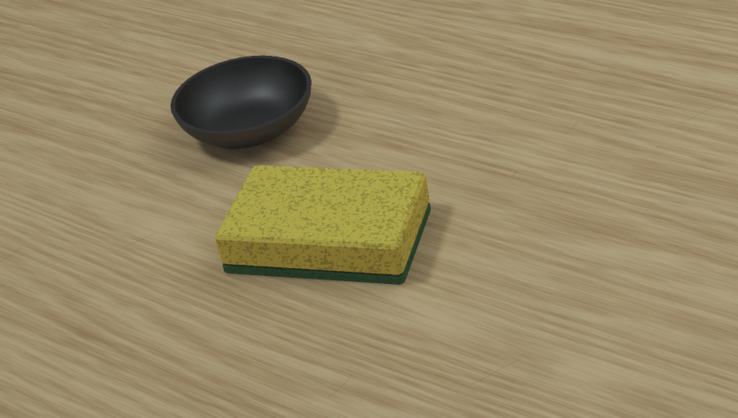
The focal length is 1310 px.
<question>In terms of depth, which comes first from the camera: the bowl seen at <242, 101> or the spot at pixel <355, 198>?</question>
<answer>the spot at pixel <355, 198></answer>
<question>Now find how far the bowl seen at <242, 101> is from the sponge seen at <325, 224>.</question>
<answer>0.184 meters</answer>
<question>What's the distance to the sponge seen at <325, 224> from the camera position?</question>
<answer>0.706 meters</answer>
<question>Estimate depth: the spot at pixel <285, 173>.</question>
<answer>0.750 meters</answer>
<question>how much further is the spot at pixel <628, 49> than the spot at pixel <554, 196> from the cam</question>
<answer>0.113 meters</answer>
